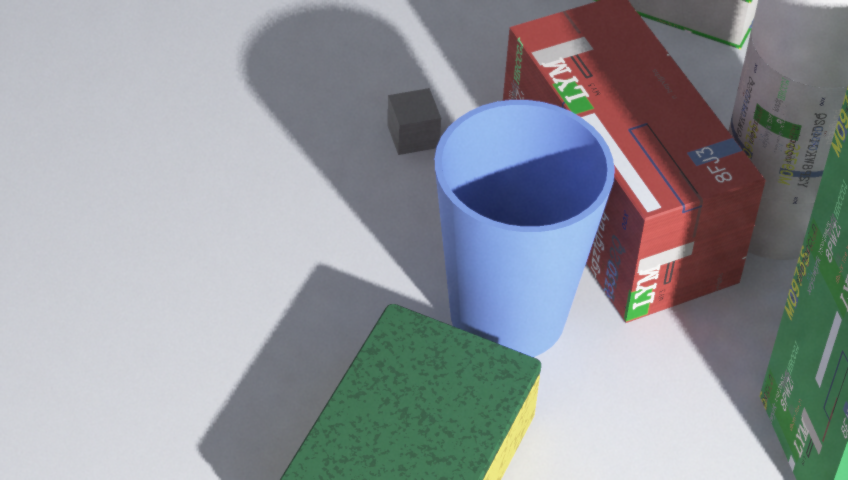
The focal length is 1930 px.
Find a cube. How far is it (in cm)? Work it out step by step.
Position in the image: (413, 121)
Edge pixels: (408, 92), (419, 150)
Apparent span = √((419 - 408)² + (150 - 92)²) = 59 px
Real span ≈ 2.9 cm
Depth = focal length · real span / apparent span = 1930 · 2.9 / 59 = 94.9 cm
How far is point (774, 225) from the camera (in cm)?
89.8
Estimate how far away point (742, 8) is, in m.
0.991
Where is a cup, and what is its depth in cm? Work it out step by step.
Position in the image: (524, 188)
Edge pixels: (468, 331), (545, 103)
Apparent span = √((545 - 468)² + (331 - 103)²) = 241 px
Real span ≈ 10.9 cm
Depth = focal length · real span / apparent span = 1930 · 10.9 / 241 = 87.3 cm
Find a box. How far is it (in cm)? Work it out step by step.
Position in the image: (657, 152)
Edge pixels: (568, 10), (711, 292)
Apparent span = √((711 - 568)² + (292 - 10)²) = 316 px
Real span ≈ 14.9 cm
Depth = focal length · real span / apparent span = 1930 · 14.9 / 316 = 91.0 cm
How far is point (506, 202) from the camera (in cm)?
87.1
